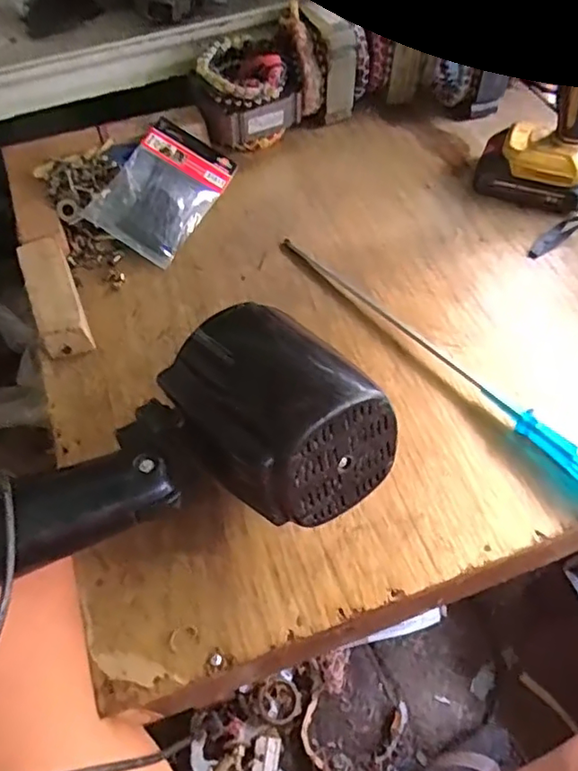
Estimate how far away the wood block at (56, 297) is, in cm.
55.5
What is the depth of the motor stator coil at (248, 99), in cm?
67.9
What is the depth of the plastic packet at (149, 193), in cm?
63.8
